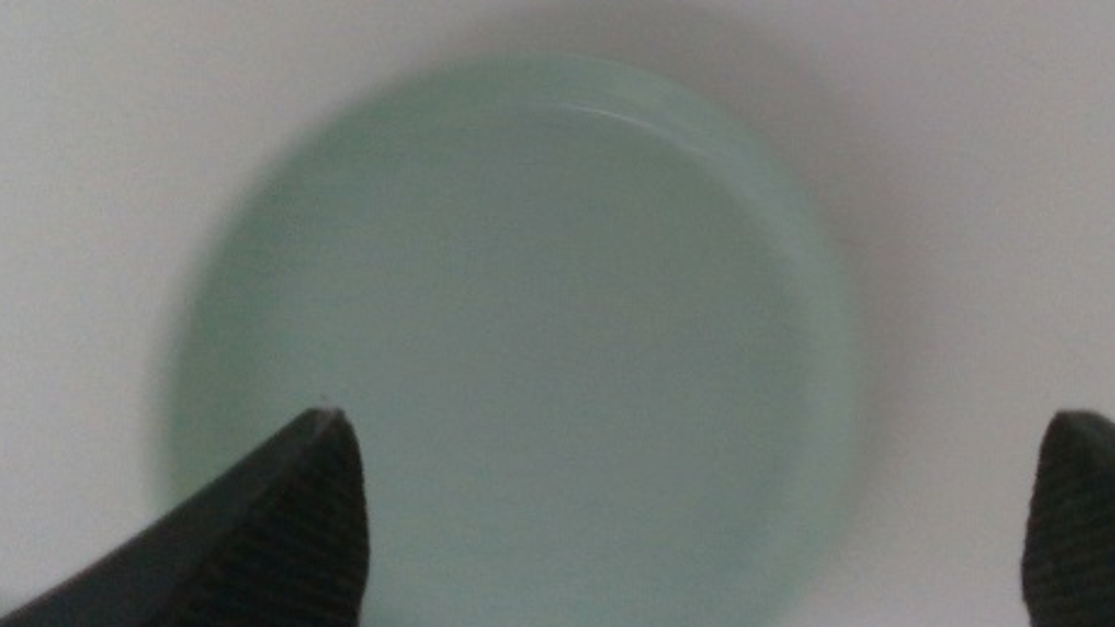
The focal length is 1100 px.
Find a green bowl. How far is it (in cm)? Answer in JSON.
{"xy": [528, 275], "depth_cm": 30.7}
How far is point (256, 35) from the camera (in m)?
0.320
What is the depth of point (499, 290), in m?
0.307
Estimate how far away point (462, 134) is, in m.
0.311
